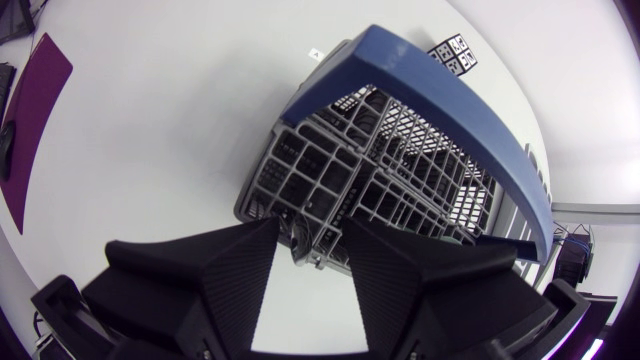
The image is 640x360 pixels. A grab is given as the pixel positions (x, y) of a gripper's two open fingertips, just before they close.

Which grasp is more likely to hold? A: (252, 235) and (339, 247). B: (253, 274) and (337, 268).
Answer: A

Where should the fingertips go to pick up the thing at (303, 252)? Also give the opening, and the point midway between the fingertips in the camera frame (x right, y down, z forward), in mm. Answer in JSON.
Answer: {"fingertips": [[270, 238], [327, 237]], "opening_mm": 35, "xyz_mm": [-6, 45, 130]}

